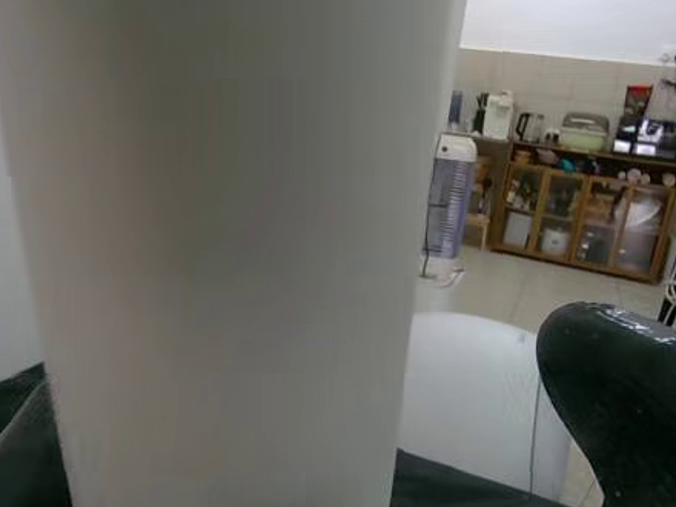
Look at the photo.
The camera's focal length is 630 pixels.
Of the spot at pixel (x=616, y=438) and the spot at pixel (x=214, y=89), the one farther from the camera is the spot at pixel (x=616, y=438).
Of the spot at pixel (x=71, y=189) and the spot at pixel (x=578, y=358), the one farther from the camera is the spot at pixel (x=578, y=358).
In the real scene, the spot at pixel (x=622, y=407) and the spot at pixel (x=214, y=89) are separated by 6.6 centimetres, point to point.
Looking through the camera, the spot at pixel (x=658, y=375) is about 7.6 centimetres away.
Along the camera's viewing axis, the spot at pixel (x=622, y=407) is 8.0 centimetres out.
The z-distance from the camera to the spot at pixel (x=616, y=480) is 8.1 centimetres.
